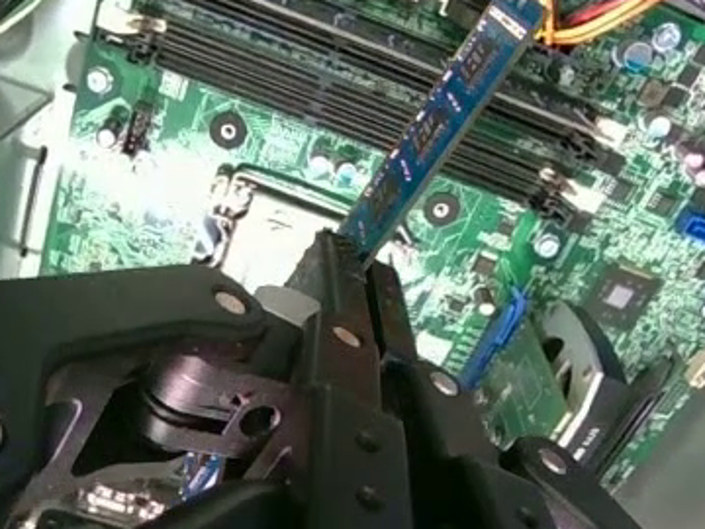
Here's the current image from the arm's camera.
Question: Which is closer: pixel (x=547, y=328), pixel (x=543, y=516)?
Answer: pixel (x=543, y=516)

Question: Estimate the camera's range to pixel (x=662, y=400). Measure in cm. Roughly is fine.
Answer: 30 cm

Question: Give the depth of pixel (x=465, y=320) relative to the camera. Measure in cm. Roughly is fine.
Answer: 28 cm

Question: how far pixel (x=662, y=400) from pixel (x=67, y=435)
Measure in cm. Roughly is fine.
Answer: 26 cm

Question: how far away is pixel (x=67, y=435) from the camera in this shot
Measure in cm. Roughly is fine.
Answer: 10 cm

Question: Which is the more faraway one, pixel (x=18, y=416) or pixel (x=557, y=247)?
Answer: pixel (x=557, y=247)

